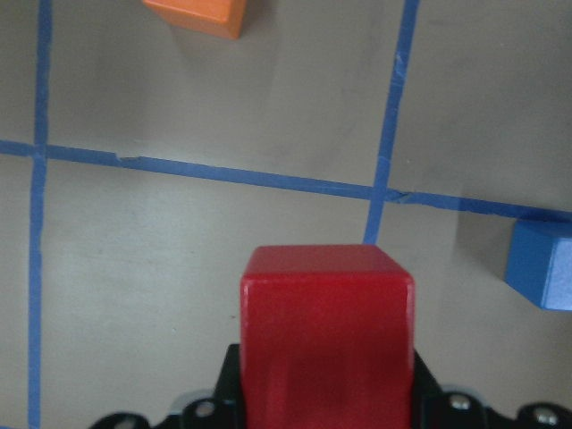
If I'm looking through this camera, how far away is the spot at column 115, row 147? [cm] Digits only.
29.6
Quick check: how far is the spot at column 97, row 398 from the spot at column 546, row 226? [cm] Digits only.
36.6
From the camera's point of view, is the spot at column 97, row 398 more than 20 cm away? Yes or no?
Yes.
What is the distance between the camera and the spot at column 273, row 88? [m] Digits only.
0.288
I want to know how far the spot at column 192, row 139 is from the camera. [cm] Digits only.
29.5
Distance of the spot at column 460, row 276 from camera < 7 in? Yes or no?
No.
